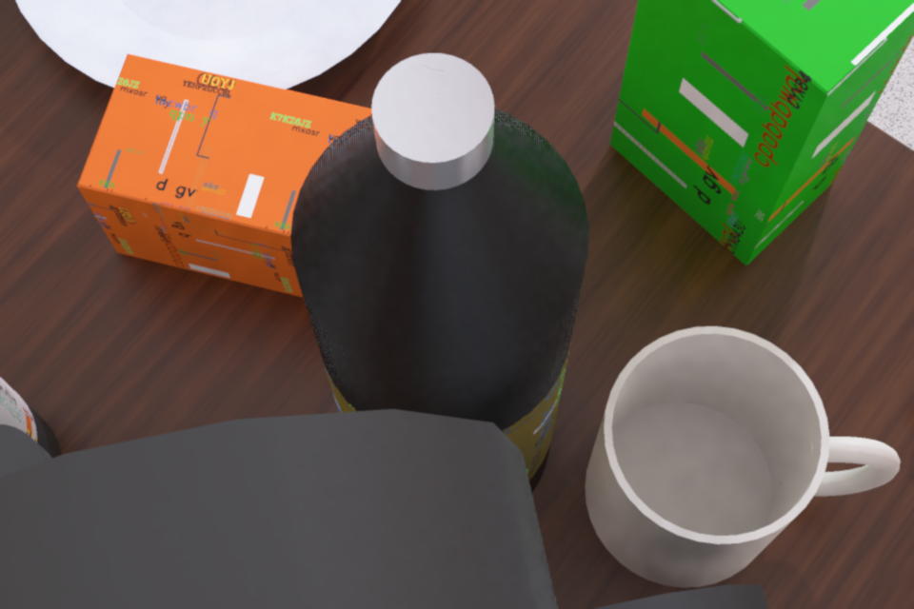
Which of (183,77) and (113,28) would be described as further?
(113,28)

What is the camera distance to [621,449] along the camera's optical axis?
0.64m

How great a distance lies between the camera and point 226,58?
0.71 metres

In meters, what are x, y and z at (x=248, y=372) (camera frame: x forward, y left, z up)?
(0.662, 0.094, -0.031)

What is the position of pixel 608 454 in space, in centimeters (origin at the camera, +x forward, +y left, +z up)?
(54.6, -5.7, -5.6)

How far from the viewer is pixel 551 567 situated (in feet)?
2.07

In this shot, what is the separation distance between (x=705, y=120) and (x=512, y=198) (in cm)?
23.8

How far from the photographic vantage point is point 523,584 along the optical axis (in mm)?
227

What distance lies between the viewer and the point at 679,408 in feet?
2.13

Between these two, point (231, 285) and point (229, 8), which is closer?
point (231, 285)

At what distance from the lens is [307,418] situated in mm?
212

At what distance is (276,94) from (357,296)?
0.24 metres

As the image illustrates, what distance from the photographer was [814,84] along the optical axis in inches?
20.58

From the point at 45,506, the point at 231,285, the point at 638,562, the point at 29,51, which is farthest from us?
the point at 29,51

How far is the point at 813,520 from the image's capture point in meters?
0.64

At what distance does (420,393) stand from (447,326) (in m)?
0.04

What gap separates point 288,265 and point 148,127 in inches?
3.27
